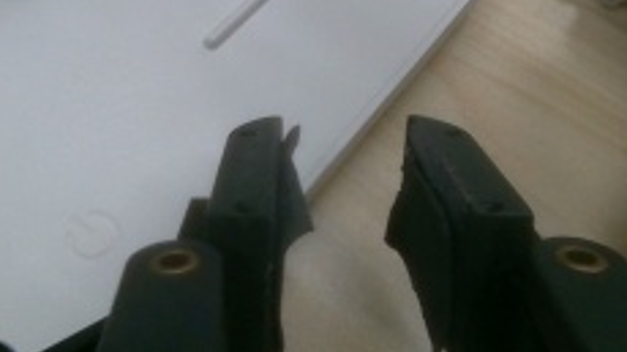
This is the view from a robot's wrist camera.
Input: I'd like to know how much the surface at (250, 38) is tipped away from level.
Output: 4°
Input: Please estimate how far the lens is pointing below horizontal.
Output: 64°
